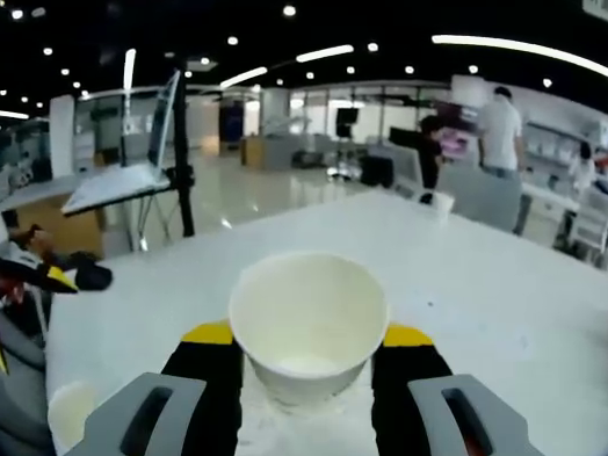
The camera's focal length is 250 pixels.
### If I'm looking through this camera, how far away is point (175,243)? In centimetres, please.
54.2

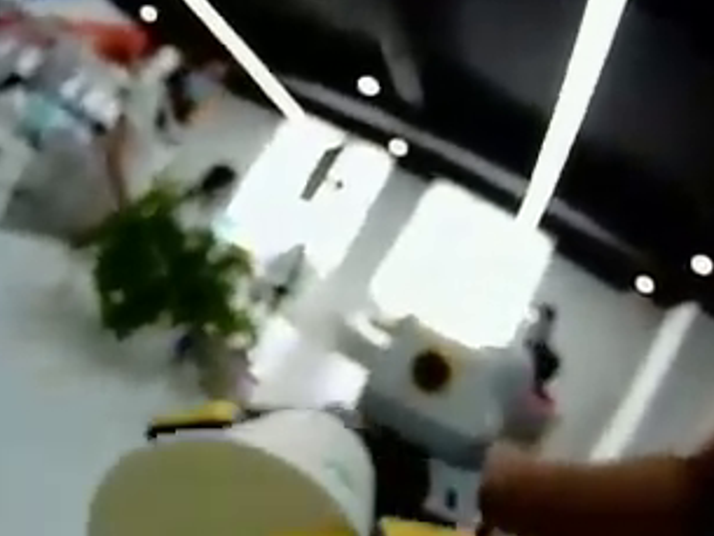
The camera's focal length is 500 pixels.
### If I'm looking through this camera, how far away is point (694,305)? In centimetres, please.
468.4

